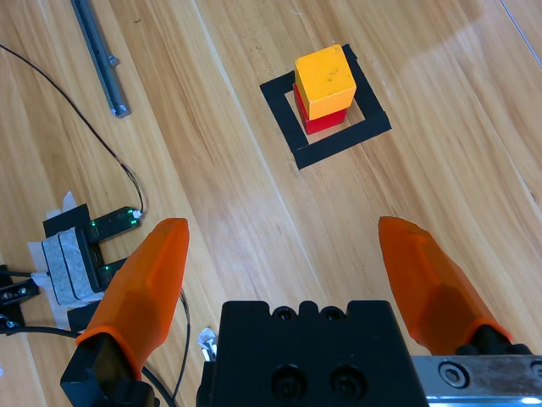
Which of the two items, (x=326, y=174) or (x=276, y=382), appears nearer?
(x=276, y=382)

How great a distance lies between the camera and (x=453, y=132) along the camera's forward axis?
0.33 m

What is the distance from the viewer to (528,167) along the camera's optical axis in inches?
12.39

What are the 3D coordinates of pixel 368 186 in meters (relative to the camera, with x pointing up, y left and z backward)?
(0.024, -0.098, -0.332)

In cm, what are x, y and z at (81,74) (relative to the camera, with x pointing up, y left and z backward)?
(15.9, 22.1, -38.3)

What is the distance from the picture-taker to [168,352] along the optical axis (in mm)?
340

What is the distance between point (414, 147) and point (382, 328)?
29.5 centimetres

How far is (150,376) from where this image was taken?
337 mm

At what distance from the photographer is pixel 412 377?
0.07 metres

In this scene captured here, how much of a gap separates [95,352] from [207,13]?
0.39m

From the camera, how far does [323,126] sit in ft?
1.09

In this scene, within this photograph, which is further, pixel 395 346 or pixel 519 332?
pixel 519 332

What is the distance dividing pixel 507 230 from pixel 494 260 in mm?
32

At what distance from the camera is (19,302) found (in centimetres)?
36.4

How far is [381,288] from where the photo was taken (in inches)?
12.65

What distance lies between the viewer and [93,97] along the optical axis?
0.38 meters

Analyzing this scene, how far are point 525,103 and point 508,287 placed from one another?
17.8cm

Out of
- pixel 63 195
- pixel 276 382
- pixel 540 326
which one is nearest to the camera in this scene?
pixel 276 382

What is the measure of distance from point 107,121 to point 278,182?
0.684ft

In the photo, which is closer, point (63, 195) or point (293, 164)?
point (293, 164)

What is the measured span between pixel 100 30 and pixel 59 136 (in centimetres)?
13.4

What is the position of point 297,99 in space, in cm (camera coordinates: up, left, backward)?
(10.7, -2.6, -31.9)

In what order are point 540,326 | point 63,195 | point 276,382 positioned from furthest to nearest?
point 63,195, point 540,326, point 276,382
